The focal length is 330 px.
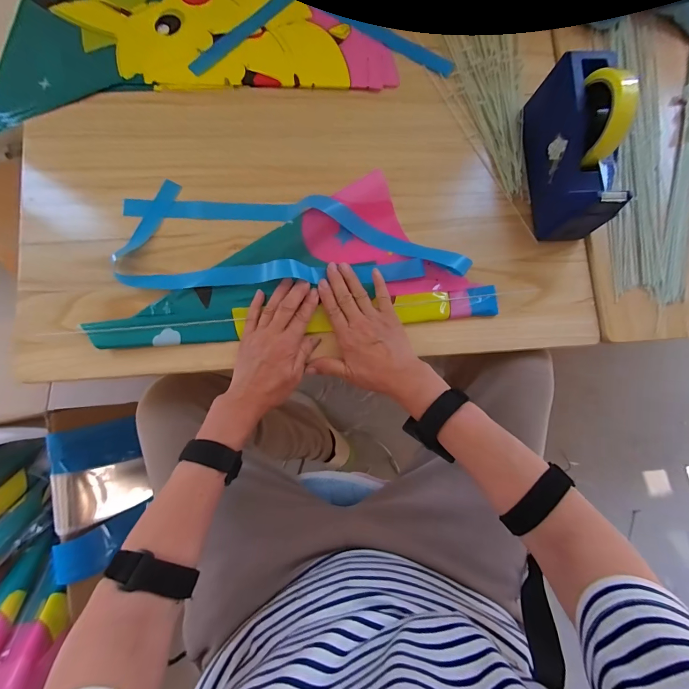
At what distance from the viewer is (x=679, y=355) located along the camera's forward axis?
40.09 inches

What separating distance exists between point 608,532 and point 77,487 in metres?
0.744

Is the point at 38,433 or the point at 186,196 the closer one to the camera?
the point at 186,196

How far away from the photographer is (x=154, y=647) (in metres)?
0.256

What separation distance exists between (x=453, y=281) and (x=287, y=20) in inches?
17.97

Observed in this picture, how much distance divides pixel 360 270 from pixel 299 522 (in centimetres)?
33.1

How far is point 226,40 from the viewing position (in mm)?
481

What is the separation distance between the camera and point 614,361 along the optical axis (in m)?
1.014

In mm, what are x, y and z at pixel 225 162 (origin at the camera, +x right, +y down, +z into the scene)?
(-176, -269, 492)

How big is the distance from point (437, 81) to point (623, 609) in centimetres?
62.3

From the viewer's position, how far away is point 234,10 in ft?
1.595

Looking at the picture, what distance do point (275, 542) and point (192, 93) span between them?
61.2cm

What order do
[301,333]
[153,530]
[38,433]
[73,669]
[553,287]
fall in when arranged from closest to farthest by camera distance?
[73,669]
[153,530]
[301,333]
[553,287]
[38,433]

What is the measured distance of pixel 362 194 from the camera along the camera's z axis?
1.462 feet

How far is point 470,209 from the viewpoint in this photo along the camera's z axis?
1.622 ft

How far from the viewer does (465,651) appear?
225 mm

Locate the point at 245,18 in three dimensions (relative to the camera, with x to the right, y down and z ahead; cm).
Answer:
(-14.5, -47.7, 48.7)

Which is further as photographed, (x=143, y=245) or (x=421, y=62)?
(x=421, y=62)

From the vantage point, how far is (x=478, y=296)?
449 millimetres

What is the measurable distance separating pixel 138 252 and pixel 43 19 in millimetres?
355

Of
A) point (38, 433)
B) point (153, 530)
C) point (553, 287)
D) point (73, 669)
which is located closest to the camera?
point (73, 669)

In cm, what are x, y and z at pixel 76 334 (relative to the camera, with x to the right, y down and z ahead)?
(-33.4, -1.2, 41.5)
